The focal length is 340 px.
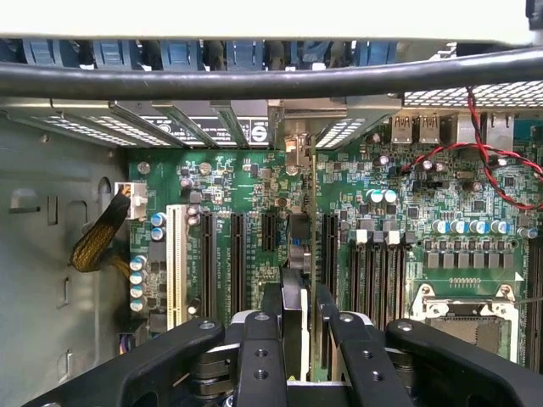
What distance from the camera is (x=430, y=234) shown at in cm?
22.8

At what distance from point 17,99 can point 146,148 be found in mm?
112

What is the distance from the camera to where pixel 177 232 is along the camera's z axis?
217mm

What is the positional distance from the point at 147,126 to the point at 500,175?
22.7 cm

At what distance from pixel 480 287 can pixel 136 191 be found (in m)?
0.240

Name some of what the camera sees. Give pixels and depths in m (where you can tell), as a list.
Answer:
- gpu (293,275)
- green motherboard (400,213): 0.228 m

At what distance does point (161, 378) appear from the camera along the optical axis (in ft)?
0.280

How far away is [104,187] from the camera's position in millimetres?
212

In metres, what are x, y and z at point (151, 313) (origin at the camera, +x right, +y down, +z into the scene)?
(-0.081, 0.072, 0.226)

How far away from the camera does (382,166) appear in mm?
226

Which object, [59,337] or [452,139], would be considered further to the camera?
[452,139]

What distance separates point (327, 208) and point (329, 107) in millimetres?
116

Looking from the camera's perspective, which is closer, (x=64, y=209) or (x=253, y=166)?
(x=64, y=209)

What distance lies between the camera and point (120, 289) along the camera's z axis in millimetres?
228

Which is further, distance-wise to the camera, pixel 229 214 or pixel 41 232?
pixel 229 214

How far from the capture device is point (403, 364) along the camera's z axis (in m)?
0.098

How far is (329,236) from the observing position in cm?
22.0

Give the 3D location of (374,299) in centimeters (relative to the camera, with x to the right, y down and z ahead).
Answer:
(7.1, 6.3, 22.7)
